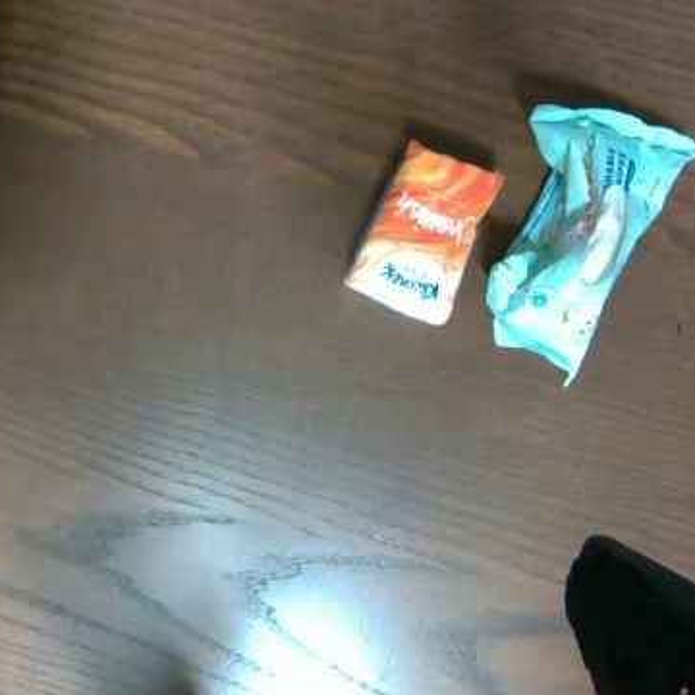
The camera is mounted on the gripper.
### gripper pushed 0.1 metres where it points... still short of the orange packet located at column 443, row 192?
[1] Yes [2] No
1

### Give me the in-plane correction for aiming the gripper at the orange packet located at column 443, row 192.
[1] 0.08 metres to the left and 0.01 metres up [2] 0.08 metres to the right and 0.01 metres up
2

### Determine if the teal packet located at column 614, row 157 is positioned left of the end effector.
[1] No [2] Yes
1

